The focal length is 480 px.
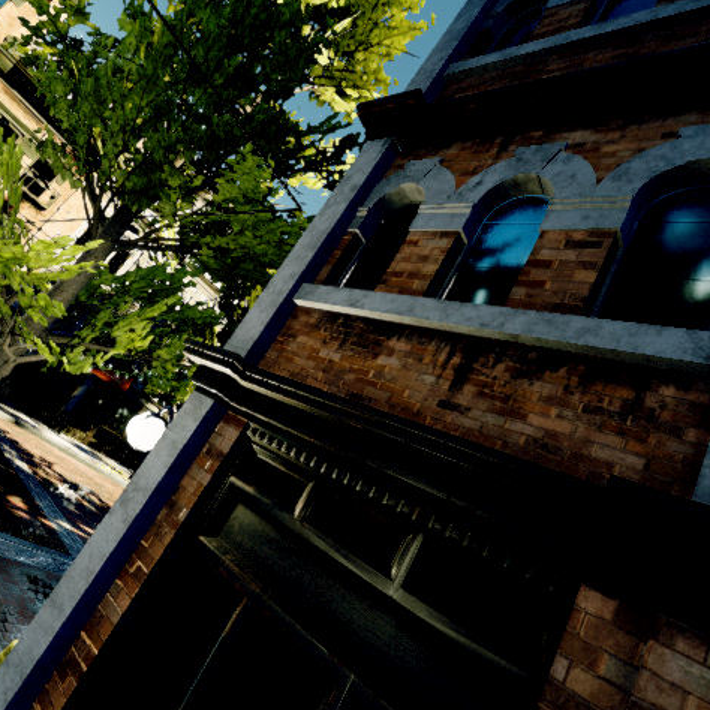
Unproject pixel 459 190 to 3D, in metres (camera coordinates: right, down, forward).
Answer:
(0.77, -1.24, 3.66)

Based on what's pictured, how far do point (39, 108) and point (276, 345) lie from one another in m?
20.9

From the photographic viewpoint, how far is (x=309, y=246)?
398 cm

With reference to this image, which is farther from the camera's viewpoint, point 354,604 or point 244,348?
point 244,348

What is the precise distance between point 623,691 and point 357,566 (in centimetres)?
120

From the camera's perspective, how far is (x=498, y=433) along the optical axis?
8.03 ft

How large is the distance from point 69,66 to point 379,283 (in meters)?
4.88

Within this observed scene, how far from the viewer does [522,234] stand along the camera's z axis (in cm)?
337

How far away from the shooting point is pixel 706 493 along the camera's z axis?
180 cm

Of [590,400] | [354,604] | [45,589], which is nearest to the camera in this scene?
[590,400]

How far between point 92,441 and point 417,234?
77.1ft

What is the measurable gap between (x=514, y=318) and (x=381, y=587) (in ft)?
5.12

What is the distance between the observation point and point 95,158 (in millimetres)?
19537

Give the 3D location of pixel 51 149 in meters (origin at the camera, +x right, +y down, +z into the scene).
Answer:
(-3.81, -2.59, 5.64)

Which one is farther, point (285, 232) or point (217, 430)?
point (285, 232)

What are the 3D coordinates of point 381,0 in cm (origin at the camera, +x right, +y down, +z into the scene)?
(39, -553, 739)

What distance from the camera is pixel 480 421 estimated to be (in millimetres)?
2527

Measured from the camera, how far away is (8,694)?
2780 millimetres

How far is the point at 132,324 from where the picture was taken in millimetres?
4658

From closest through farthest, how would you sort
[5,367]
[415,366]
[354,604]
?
[354,604] → [415,366] → [5,367]

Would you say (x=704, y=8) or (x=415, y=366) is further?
(x=704, y=8)

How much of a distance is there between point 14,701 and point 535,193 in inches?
185

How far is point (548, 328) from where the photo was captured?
8.36 ft
